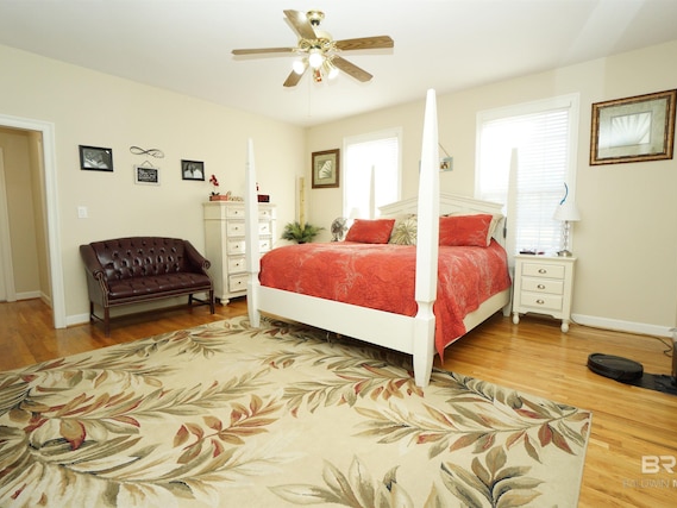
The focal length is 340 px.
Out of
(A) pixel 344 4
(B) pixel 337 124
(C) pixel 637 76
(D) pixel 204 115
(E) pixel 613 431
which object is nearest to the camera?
(E) pixel 613 431

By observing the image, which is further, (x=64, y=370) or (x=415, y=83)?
(x=415, y=83)

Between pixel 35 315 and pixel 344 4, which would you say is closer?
pixel 344 4

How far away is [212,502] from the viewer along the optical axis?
4.42ft

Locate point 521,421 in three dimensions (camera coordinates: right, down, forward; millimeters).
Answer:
(1000, 916, 1866)

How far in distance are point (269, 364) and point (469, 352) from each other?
1630mm

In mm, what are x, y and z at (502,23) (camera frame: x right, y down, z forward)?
(1298, -1823, 2704)

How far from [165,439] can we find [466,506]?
4.69 feet

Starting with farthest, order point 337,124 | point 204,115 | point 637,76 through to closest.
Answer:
point 337,124, point 204,115, point 637,76

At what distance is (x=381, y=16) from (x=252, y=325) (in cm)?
294

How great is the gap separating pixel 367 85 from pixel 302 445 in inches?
146

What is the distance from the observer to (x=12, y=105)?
323 centimetres

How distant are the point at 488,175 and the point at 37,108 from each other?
4.82 metres

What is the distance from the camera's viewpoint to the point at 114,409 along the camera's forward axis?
2009 millimetres

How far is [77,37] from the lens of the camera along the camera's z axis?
299cm

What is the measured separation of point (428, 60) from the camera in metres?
3.35

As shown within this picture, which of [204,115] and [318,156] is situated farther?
[318,156]

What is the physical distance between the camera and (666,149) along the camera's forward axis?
9.97ft

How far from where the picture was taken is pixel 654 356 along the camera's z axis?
8.95 feet

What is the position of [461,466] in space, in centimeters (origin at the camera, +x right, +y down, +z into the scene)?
(55, 95, 153)

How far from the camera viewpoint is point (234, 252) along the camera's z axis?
4.52 meters

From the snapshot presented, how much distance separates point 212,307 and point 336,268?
6.63 feet

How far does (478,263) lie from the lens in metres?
3.02
